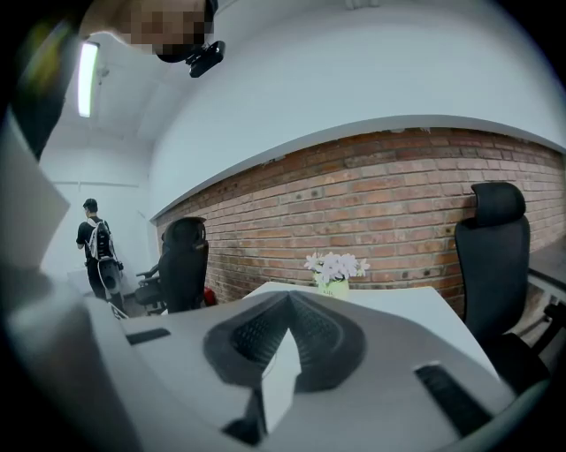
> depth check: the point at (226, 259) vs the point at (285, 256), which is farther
the point at (226, 259)
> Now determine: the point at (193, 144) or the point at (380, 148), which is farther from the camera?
the point at (193, 144)
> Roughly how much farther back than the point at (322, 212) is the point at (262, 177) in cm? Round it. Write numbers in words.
fifteen centimetres
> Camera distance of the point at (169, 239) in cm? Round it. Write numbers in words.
fifty-two centimetres
